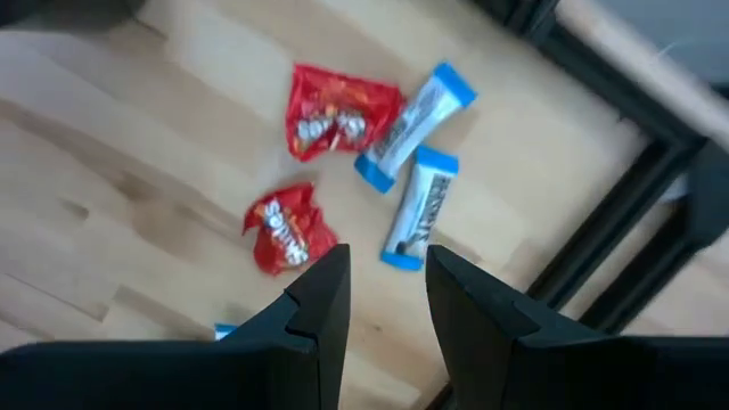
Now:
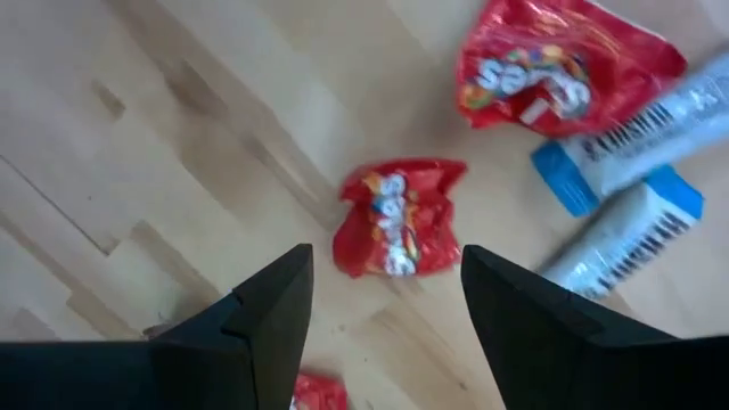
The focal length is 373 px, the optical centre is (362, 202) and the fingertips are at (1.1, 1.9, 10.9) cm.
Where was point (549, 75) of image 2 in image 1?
[336, 120]
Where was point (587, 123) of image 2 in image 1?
[369, 139]
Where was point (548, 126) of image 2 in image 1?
[348, 148]
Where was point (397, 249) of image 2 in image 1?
[293, 247]
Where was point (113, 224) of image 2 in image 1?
[100, 295]
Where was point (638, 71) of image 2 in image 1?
[383, 105]
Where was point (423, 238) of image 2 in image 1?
[307, 235]
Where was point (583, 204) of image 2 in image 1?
[386, 185]
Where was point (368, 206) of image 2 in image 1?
[264, 226]
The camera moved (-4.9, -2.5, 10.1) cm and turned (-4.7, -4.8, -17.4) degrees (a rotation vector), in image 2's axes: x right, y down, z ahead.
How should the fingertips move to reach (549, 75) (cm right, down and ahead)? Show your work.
In image 1: (336, 120)
Lens distortion: small
With the camera's turn undone = (336, 120) rotated by (4.7, 4.8, 17.4) degrees = (398, 88)
Shift in x = 398 − 549 = -151 px
Pixels from centre = 398 − 362 = 36 px
Depth = (focal length × move right − pixels from centre × move ahead) / shift = (373 × (-4.9) − 36 × 10.1) / (-151) = (-1827.7 − 363.6) / (-151) = -2191.3 / (-151) = 14.5 cm
Right of the camera = (x − centre x) × depth / focal length = (549 − 362) × 14.5 / 373 = 7.3 cm
Down from the camera = (y − centre y) × depth / focal length = (75 − 202) × 14.5 / 373 = -4.9 cm
Offset = (right, down, depth) − fingertips = (7.3, -4.9, 14.5) − (1.1, 1.9, 10.9) = (6.2, -6.8, 3.6) cm
Between the fingers? no
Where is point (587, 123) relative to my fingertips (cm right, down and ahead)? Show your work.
In image 1: (369, 139)
Lens distortion: small
With the camera's turn undone = (369, 139) rotated by (4.7, 4.8, 17.4) degrees = (424, 117)
Shift in x = 424 − 587 = -163 px
Pixels from centre = 424 − 362 = 62 px
Depth = (focal length × move right − pixels from centre × move ahead) / shift = (373 × (-4.9) − 62 × 10.1) / (-163) = (-1827.7 − 626.2) / (-163) = -2453.9 / (-163) = 15.1 cm
Right of the camera = (x − centre x) × depth / focal length = (587 − 362) × 15.1 / 373 = 9.1 cm
Down from the camera = (y − centre y) × depth / focal length = (123 − 202) × 15.1 / 373 = -3.2 cm
Offset = (right, down, depth) − fingertips = (9.1, -3.2, 15.1) − (1.1, 1.9, 10.9) = (8.0, -5.1, 4.2) cm
Between the fingers? no
